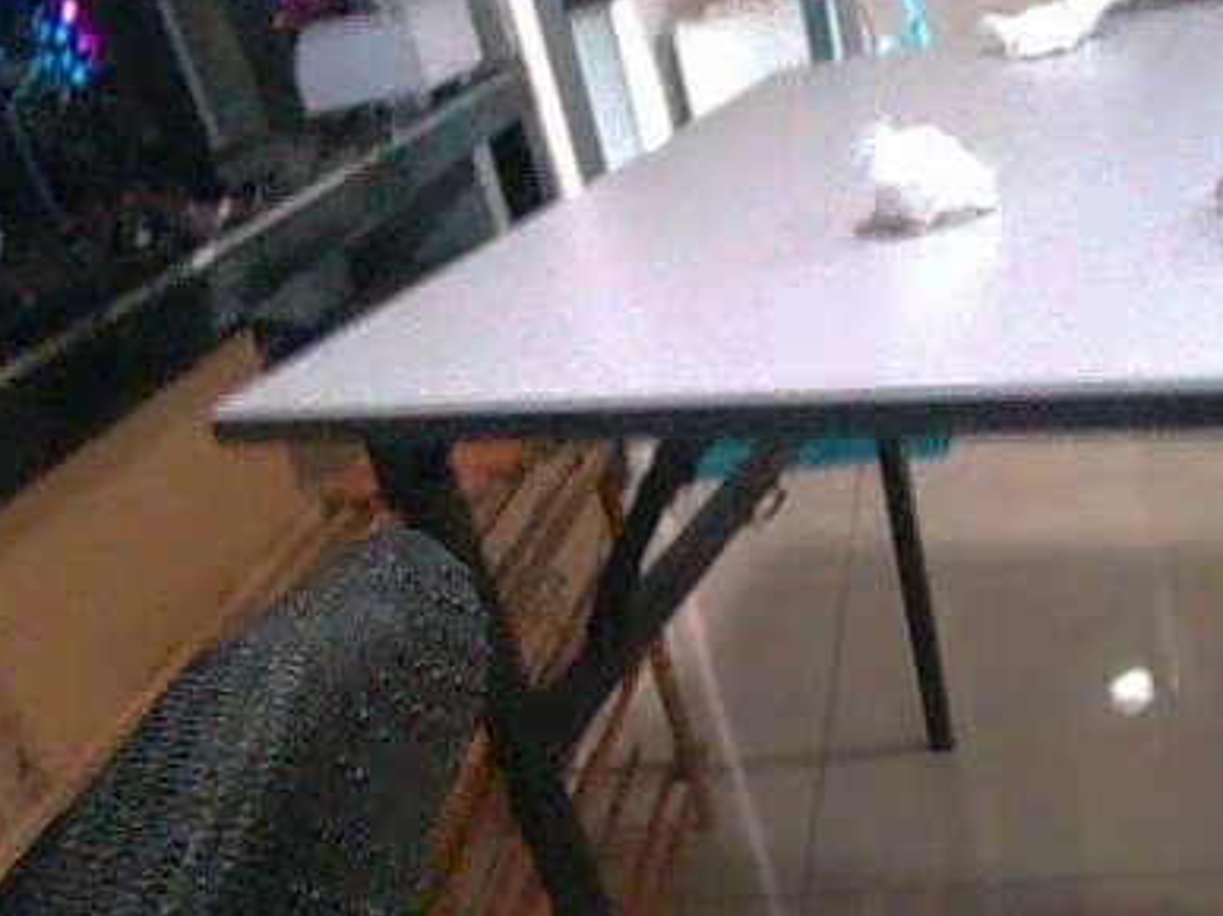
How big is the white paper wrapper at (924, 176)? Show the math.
Real size ≈ 5.9 cm
Opposite edges: (867, 176), (993, 176)
Apparent size = 993 - 867 = 126 px
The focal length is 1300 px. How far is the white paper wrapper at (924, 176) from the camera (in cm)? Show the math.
Distance = focal length · real size / apparent size = 1300 · 5.9 / 126 = 60.9 cm
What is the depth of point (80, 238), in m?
1.081
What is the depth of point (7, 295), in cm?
100.1
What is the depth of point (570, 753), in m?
0.705
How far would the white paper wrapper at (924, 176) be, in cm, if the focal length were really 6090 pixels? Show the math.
Distance = focal length · real size / apparent size = 6090 · 5.9 / 126 = 285.2 cm
